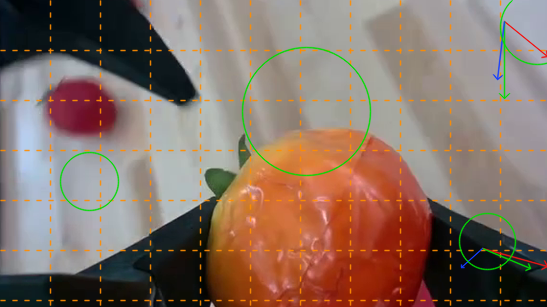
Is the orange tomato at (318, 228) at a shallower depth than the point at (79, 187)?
yes
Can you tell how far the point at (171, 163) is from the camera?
13.4 inches
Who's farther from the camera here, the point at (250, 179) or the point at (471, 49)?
the point at (471, 49)
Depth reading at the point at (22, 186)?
15.8 inches
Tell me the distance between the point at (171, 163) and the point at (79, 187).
5.0 inches
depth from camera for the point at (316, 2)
13.2 inches
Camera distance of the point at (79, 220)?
14.1 inches
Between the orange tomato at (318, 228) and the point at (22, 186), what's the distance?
18.3 inches
